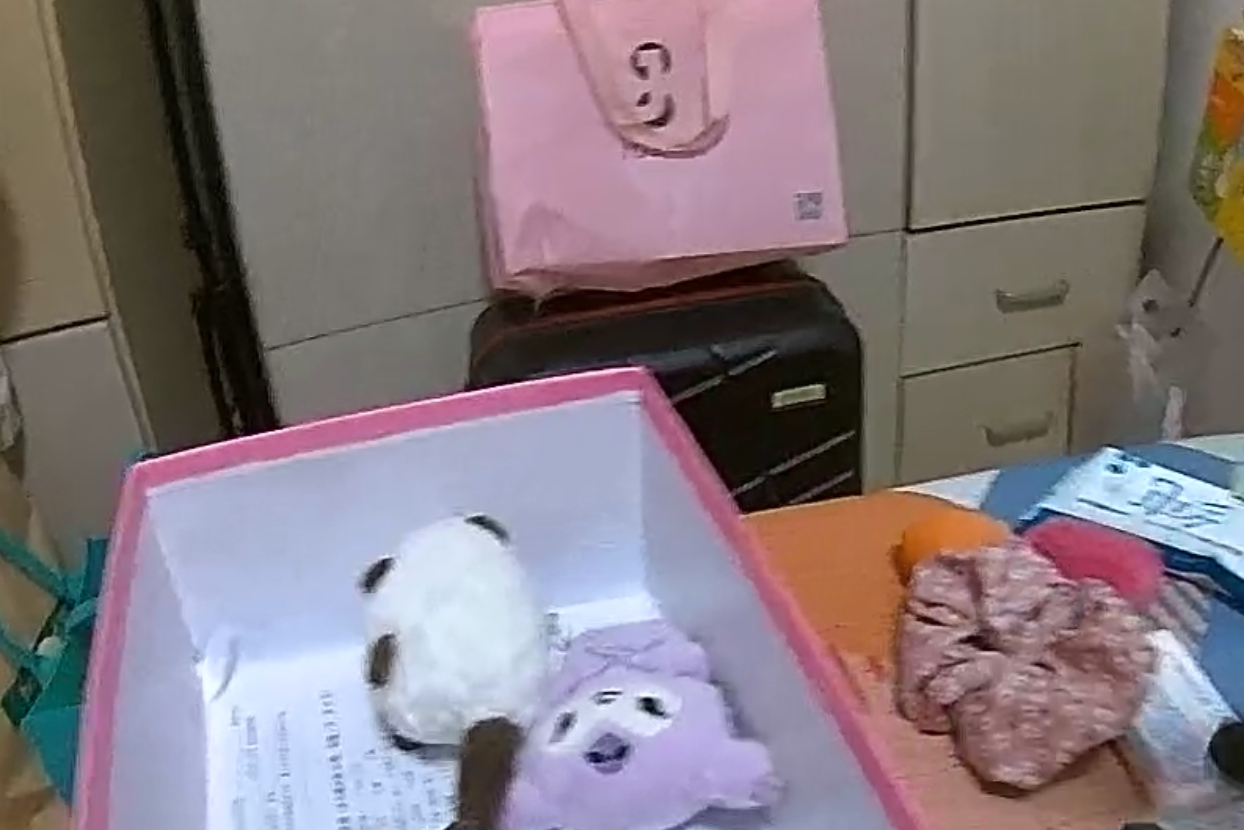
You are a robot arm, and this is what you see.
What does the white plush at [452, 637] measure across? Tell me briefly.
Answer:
In reality, the white plush at [452, 637] is 0.063 m wide.
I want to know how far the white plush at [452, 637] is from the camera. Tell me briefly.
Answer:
Along the camera's viewing axis, the white plush at [452, 637] is 0.388 m out.
